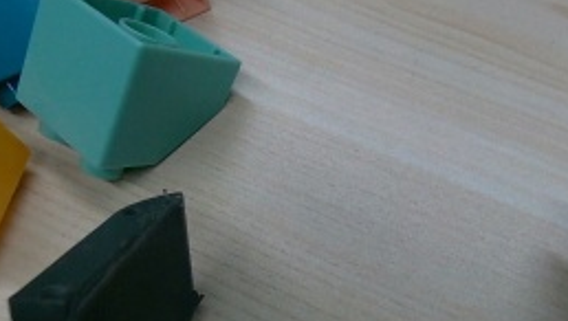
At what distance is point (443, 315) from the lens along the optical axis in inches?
3.68

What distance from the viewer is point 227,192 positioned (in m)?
0.12

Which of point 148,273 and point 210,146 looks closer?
point 148,273

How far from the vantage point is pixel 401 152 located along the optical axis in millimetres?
115

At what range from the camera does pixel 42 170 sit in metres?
0.12

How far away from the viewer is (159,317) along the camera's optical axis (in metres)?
0.08

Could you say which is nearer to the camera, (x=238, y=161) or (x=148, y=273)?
(x=148, y=273)

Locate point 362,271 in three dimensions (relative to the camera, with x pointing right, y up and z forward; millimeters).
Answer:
(17, -24, 100)

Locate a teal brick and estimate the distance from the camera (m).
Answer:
(119, 69), 0.101 m

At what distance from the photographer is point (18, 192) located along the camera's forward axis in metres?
0.12

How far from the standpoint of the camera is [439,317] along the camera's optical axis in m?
0.09

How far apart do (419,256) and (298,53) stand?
6.6 cm

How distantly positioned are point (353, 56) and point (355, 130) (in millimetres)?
25

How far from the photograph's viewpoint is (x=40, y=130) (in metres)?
0.13

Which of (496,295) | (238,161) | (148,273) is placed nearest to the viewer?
(148,273)

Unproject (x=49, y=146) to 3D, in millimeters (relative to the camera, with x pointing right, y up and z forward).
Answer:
(-57, 3, 128)

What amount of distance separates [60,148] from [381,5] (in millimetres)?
96

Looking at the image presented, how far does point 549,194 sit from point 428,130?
0.106ft
